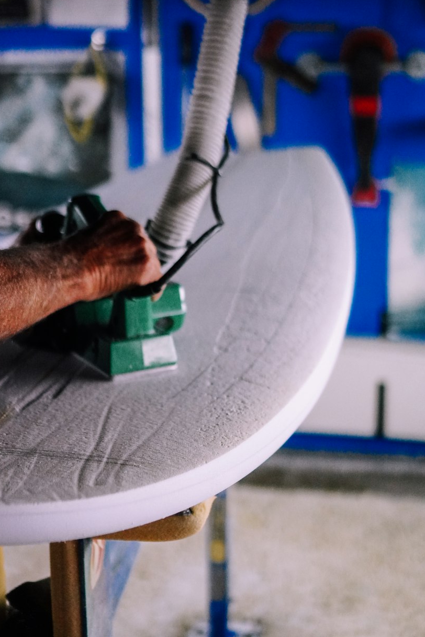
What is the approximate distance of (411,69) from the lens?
2451 millimetres

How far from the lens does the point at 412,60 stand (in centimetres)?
244

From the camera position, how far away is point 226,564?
1.78 m

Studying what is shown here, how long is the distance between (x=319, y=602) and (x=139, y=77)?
6.22 ft

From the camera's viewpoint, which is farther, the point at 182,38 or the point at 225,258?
the point at 182,38

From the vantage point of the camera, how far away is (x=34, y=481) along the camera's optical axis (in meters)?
0.76

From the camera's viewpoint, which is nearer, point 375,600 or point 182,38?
point 375,600

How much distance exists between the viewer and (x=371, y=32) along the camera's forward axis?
7.96 ft

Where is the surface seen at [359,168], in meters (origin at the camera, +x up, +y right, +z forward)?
(0.54, 0.53, 2.55)

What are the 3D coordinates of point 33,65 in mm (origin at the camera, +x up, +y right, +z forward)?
(963, -679, 2670)

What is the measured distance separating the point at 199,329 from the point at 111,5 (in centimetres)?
185

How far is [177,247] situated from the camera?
1223mm

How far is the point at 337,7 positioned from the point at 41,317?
1.99m

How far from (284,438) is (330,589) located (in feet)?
4.68

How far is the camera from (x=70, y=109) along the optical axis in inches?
105

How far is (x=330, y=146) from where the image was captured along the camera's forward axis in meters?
2.62

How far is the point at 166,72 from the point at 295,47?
1.58 feet

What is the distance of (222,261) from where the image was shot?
1444 mm

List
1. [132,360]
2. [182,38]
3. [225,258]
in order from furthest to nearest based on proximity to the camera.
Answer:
[182,38]
[225,258]
[132,360]

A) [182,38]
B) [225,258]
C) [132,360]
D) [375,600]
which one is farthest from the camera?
[182,38]

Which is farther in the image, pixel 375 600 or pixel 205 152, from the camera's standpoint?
pixel 375 600

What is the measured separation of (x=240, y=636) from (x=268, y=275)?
1161 millimetres

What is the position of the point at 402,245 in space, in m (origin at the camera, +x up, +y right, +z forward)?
(0.27, 0.70, 2.63)
